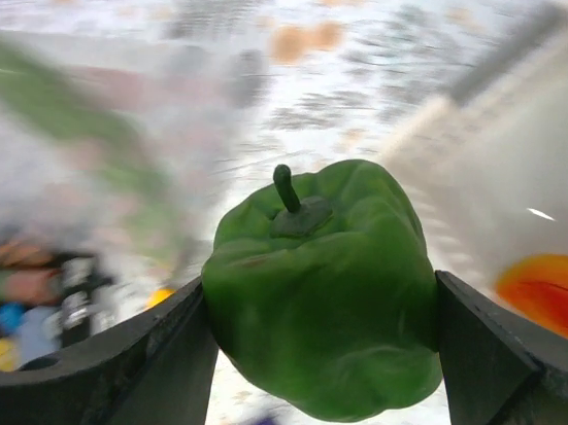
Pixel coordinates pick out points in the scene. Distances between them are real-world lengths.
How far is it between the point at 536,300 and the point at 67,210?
1.787 ft

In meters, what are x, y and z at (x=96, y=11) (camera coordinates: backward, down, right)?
(-0.601, -0.257, -0.238)

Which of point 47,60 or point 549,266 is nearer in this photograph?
point 549,266

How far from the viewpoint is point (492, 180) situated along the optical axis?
32.7cm

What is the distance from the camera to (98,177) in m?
0.57

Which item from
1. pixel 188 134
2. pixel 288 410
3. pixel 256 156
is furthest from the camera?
pixel 188 134

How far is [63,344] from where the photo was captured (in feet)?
1.73

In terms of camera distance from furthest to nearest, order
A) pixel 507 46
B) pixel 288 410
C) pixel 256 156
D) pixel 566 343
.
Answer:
1. pixel 256 156
2. pixel 288 410
3. pixel 507 46
4. pixel 566 343

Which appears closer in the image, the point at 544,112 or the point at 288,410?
the point at 544,112

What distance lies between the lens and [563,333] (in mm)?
256

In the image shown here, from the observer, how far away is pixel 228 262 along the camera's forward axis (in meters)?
0.12

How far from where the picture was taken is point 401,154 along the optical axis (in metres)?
0.37

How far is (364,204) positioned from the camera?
0.12 meters

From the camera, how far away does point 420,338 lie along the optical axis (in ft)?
0.39

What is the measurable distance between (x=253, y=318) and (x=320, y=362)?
2.2 cm

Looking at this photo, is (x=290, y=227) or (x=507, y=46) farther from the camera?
(x=507, y=46)

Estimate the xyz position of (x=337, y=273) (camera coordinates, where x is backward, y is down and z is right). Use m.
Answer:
(-0.112, 0.015, 0.014)

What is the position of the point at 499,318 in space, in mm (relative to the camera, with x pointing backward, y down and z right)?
(-94, 24, 48)

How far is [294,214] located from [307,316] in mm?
31

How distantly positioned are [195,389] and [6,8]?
79.0 cm

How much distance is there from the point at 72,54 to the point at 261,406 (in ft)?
1.67

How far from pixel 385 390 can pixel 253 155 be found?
1.128ft

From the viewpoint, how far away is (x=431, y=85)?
0.36 metres
